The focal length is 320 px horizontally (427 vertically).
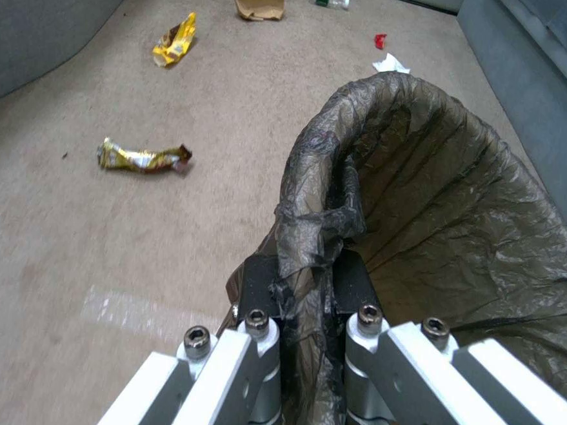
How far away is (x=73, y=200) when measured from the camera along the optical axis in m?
0.578

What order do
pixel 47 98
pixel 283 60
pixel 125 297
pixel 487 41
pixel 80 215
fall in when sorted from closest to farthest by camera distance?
pixel 125 297 < pixel 80 215 < pixel 47 98 < pixel 283 60 < pixel 487 41

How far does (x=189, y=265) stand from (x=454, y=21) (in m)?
1.557

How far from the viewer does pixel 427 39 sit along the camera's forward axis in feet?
4.395

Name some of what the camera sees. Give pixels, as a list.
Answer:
- trash bin [454,201]

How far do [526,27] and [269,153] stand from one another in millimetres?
900

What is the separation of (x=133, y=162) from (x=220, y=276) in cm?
26.6

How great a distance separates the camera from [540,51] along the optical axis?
0.973 m

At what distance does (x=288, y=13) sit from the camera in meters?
1.233

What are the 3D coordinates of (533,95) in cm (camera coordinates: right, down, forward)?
(75.7, -26.6, 97.5)

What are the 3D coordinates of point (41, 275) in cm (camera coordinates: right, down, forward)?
(-39.3, 7.6, 49.0)

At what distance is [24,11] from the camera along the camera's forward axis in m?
0.677

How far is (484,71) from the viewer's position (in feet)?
4.114

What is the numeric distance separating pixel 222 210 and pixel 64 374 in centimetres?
33.2

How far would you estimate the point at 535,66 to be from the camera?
38.86 inches

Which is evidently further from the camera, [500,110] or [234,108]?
[500,110]

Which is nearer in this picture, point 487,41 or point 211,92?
point 211,92

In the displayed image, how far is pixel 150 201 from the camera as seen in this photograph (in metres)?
0.615
